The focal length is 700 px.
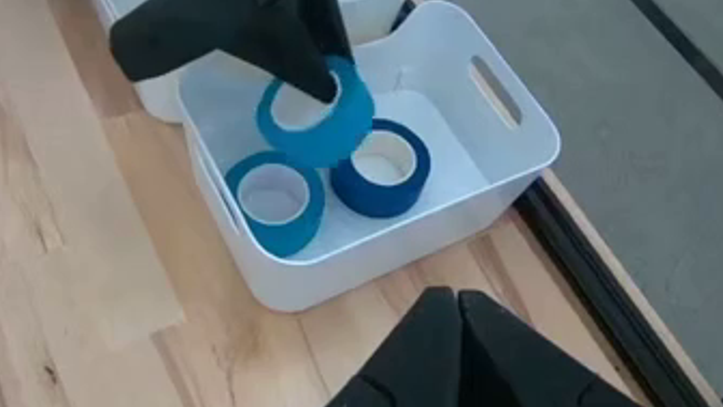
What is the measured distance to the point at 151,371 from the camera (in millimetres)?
379

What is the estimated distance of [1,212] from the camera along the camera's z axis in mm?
411

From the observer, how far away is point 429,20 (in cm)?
45.7

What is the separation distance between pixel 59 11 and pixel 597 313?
416mm

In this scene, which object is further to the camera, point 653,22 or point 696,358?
point 653,22

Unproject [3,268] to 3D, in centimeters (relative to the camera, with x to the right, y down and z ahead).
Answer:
(-19.7, 3.5, 39.4)

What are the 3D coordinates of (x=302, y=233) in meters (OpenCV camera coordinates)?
(-0.034, 0.017, 0.410)

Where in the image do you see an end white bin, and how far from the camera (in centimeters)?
[508, 153], 44.9 centimeters

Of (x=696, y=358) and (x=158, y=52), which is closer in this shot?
(x=158, y=52)

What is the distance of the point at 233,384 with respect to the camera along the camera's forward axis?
0.383m

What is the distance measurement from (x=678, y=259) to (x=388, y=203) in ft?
4.203

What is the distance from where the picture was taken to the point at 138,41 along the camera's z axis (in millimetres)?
307

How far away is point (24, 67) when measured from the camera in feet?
1.527

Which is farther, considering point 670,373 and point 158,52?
point 670,373

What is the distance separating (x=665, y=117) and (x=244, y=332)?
1617 mm

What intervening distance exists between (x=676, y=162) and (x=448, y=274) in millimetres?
1429

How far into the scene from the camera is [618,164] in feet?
5.355

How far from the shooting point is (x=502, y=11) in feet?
6.113
